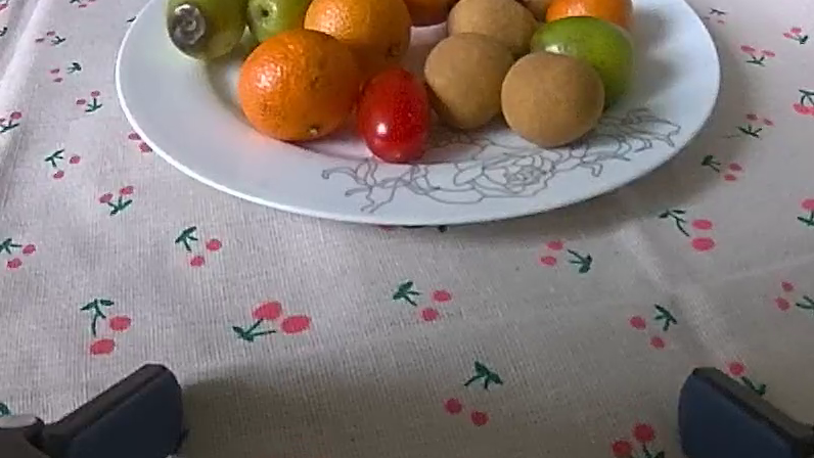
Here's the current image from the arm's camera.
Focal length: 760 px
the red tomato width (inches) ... 0.8
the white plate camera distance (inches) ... 8.7
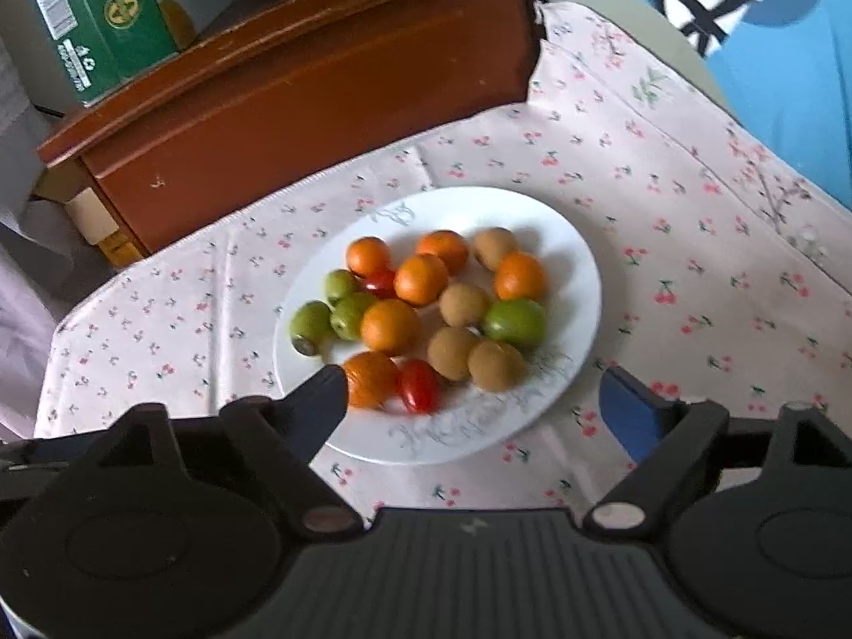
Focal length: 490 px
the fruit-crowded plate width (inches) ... 7.8
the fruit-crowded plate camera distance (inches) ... 9.4
